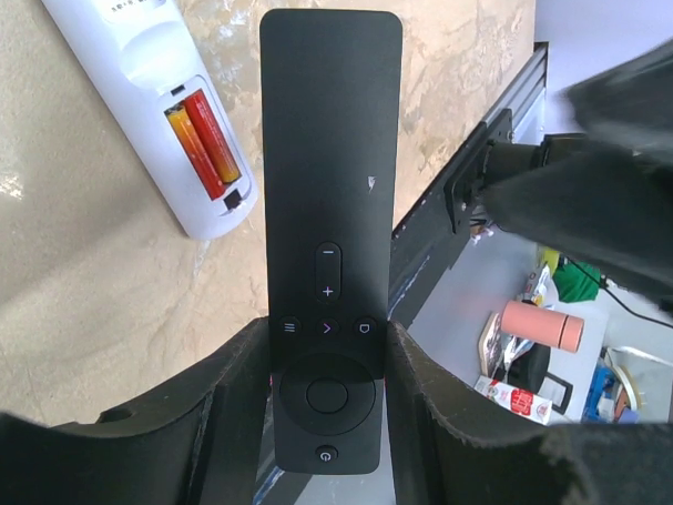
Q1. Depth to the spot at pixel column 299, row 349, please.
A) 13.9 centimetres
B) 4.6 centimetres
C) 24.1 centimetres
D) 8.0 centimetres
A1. A) 13.9 centimetres

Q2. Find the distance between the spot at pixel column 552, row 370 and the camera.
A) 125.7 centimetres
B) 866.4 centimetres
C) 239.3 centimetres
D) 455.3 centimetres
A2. C) 239.3 centimetres

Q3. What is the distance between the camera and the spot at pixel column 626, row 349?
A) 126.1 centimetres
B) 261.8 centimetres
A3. B) 261.8 centimetres

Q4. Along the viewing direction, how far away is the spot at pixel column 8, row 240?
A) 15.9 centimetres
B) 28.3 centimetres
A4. A) 15.9 centimetres

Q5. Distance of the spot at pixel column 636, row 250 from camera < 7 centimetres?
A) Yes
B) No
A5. B) No

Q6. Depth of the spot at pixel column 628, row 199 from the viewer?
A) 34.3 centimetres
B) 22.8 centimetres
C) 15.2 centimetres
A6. C) 15.2 centimetres

